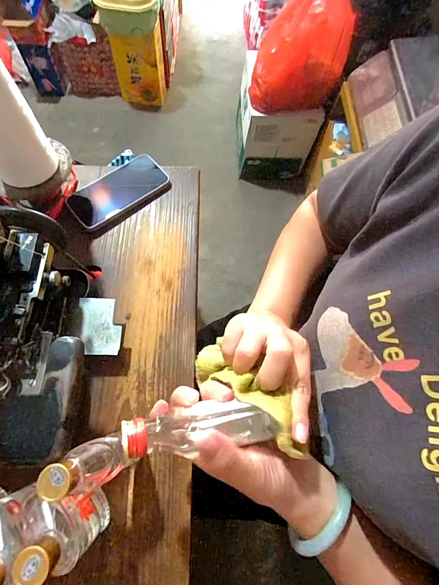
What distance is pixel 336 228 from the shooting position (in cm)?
39.1

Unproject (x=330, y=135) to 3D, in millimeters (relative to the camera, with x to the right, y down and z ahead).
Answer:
(436, -631, 1242)

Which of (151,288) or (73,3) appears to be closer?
(151,288)

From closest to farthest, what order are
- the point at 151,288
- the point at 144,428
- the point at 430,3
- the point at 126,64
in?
the point at 144,428 → the point at 151,288 → the point at 430,3 → the point at 126,64

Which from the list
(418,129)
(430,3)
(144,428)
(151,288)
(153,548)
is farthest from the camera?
(430,3)

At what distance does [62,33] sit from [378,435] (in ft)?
6.017

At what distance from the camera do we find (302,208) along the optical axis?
1.476ft

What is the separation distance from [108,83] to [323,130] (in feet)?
3.517

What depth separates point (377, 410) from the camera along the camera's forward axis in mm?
257

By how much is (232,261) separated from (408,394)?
42.94 inches

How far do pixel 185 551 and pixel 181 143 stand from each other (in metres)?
1.445

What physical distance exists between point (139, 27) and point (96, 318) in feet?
4.564

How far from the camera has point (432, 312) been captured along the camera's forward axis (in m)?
0.235

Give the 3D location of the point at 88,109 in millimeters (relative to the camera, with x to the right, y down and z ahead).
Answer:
(-650, -905, 1446)

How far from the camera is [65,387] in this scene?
0.875 feet

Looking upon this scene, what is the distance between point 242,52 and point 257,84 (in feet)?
3.297

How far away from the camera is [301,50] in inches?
39.58

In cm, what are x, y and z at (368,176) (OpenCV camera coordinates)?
(15.4, -12.2, 32.8)

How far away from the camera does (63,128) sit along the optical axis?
51.95 inches

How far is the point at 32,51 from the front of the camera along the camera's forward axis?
133.6 centimetres

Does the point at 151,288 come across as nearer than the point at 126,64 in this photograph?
Yes

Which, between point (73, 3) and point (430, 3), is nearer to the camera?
point (430, 3)

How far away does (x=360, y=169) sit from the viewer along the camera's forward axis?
0.346 m
